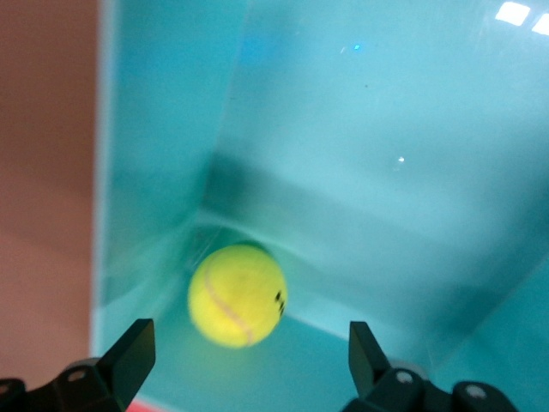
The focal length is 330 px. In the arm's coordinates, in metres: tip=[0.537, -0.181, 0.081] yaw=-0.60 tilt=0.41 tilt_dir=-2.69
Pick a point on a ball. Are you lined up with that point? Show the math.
Ball: at (237, 295)
Where the gripper would land: (283, 241)
Error right in the picture ≈ -0.020 m
Error up in the picture ≈ -0.013 m
Picture right, in the arm's axes = (cos(yaw), sin(yaw)) = (cos(-0.60), sin(-0.60)) = (0.825, -0.565)
Picture up, in the arm's axes = (-sin(yaw), cos(yaw)) = (0.565, 0.825)
Move = error right * picture right + error up * picture up = -0.020 * (0.825, -0.565) + (-0.013) * (0.565, 0.825) = (-0.024, 0.001) m
Target = tip + move = (0.537, -0.181) + (-0.024, 0.001) = (0.513, -0.180) m
Length of the move = sqrt((-0.024)^2 + 0.001^2) = 0.024 m
Lined up (within 0.02 m)? 0.024 >= 0.02, so no
